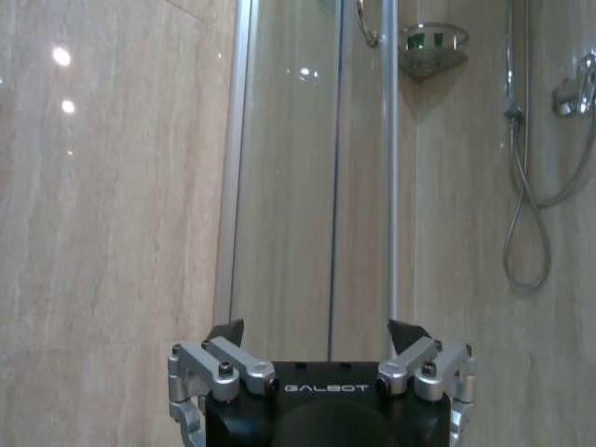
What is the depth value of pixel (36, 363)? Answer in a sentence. The camera is 55.8 centimetres from pixel (36, 363).
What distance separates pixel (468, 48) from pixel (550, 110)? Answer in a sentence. That's roughly 35.0 centimetres.
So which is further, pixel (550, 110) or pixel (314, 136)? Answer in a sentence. It would be pixel (550, 110).
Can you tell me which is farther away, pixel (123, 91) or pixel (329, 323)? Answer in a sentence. Pixel (123, 91), it's more distant.
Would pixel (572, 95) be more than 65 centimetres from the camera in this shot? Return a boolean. true
